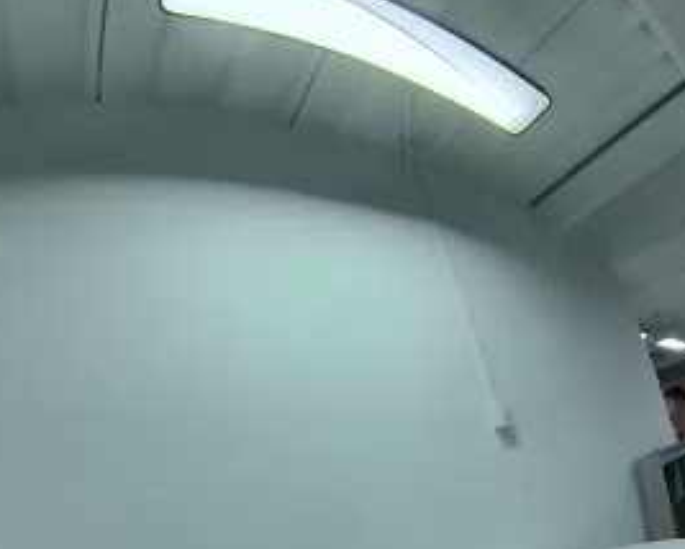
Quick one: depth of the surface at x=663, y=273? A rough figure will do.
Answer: 323cm
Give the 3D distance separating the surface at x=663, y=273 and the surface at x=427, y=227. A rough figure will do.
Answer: 306cm
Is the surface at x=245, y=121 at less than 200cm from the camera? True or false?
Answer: true
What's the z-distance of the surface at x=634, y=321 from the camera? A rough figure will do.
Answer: 251cm
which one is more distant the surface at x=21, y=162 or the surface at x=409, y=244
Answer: the surface at x=409, y=244
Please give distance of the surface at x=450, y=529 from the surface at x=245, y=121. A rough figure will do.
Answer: 156cm
